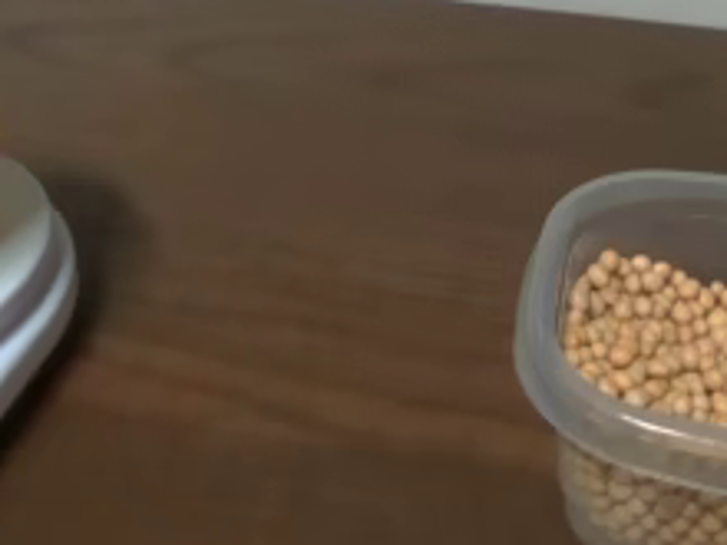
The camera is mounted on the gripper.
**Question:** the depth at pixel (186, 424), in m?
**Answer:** 0.35 m.

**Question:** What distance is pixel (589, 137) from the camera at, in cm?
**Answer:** 49 cm.

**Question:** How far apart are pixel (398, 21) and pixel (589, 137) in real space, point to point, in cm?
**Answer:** 15 cm.

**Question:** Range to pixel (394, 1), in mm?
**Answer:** 612 mm.

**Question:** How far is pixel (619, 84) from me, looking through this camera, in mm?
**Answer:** 531 mm.

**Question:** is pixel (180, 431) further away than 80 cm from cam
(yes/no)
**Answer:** No.

